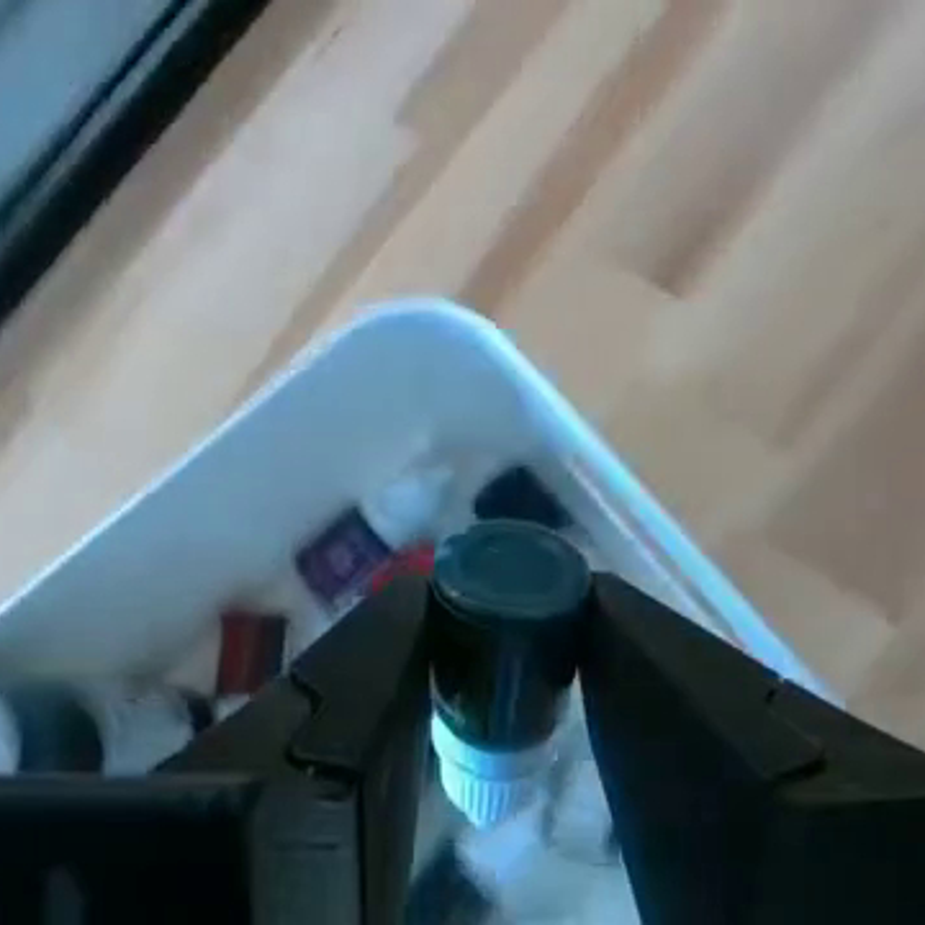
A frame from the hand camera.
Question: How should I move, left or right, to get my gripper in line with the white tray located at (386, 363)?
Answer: Left, judging by the image.

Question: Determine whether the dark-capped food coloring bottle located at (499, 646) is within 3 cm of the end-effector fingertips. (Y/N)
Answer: Y

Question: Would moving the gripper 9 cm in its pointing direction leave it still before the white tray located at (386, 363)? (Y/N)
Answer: N

